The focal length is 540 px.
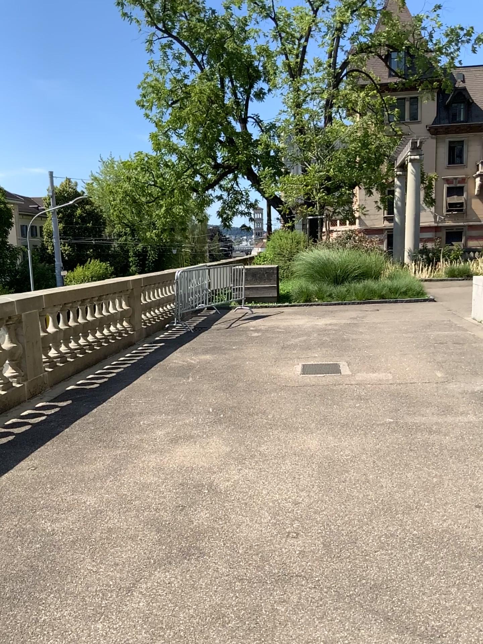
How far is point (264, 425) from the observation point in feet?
14.0

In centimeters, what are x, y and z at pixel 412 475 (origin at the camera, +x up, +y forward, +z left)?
(-98, 326, -105)

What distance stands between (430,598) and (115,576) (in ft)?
4.50

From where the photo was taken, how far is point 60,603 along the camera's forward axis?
2287 mm

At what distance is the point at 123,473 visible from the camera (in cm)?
356

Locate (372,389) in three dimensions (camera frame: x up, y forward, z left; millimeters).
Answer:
(-678, 4836, -1192)

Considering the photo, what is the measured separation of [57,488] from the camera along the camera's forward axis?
338cm

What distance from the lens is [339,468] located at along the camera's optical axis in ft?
11.2

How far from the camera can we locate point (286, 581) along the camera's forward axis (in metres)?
2.34

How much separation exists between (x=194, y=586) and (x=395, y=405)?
8.51 ft

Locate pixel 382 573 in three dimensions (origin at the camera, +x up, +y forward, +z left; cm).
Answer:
(-113, 235, -62)

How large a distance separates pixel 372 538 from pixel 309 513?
15.3 inches

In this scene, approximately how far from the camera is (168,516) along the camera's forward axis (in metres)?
2.98

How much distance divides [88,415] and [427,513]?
122 inches

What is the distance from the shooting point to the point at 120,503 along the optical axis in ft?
10.3

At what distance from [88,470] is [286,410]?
1725 mm

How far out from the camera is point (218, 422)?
442 centimetres
